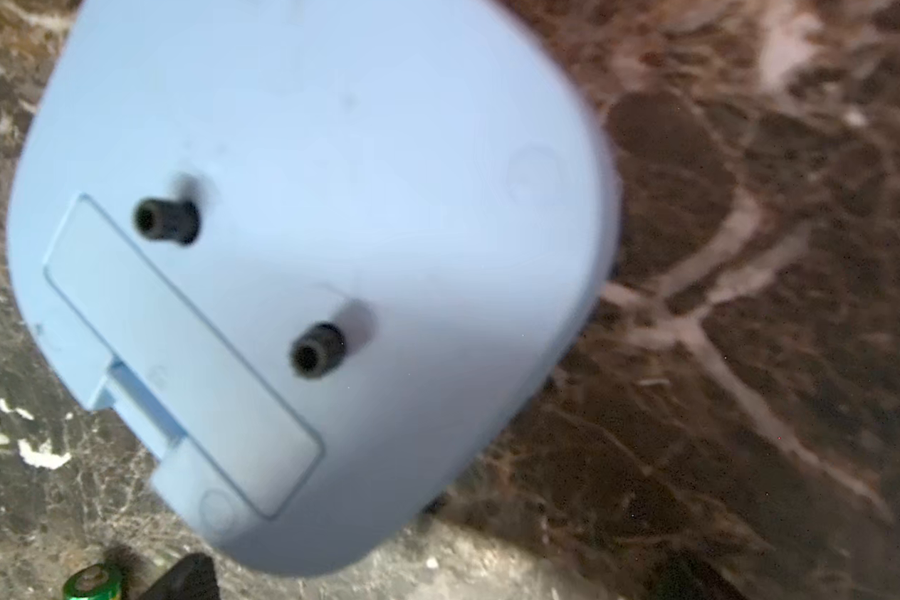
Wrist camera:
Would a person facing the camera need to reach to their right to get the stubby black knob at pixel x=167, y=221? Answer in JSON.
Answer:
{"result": "yes"}
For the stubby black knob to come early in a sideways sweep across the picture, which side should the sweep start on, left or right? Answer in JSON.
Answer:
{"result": "left"}
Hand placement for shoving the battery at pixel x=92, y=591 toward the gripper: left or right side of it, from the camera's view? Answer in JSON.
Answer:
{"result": "left"}
